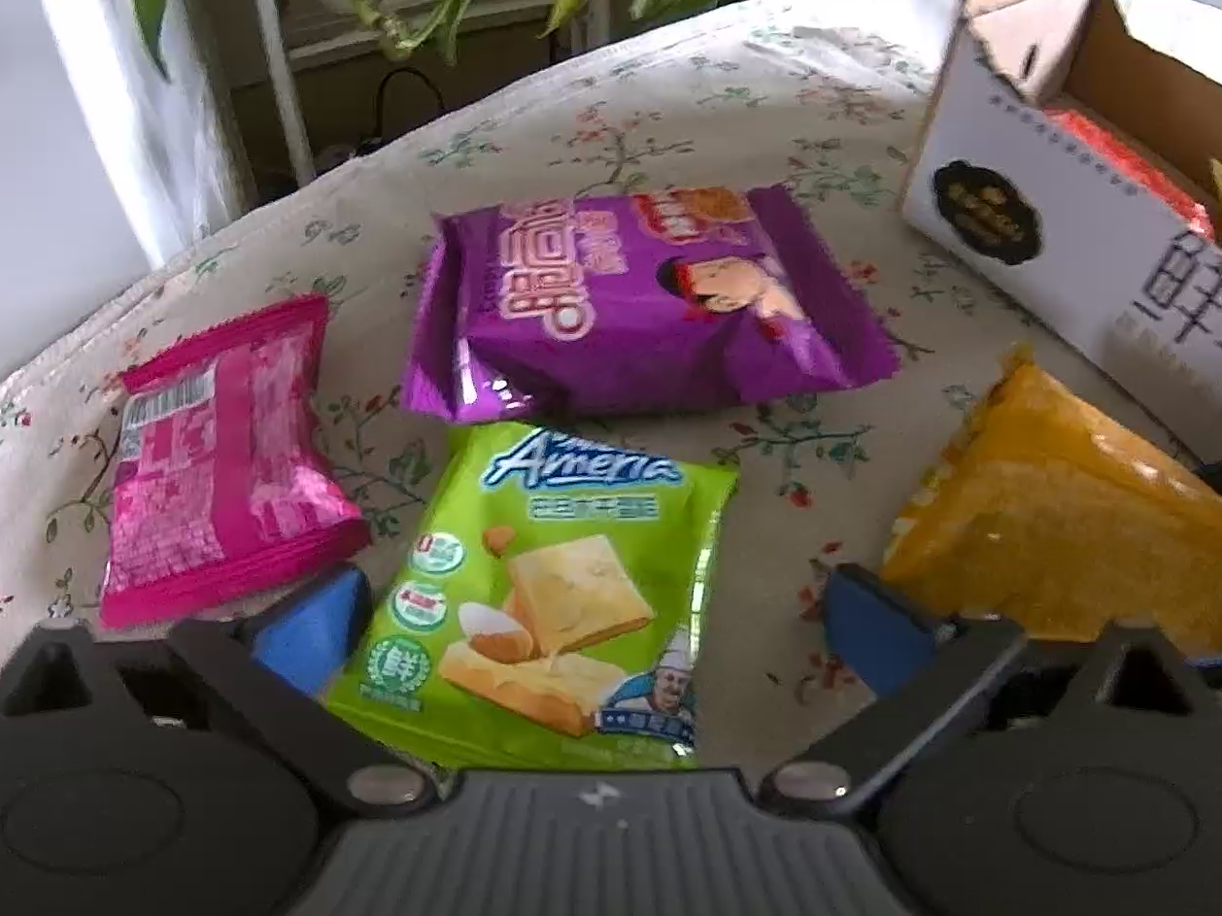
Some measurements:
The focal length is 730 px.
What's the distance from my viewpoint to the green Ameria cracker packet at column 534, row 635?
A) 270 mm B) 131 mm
B) 131 mm
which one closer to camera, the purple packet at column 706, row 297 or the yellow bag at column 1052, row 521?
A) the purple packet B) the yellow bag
B) the yellow bag
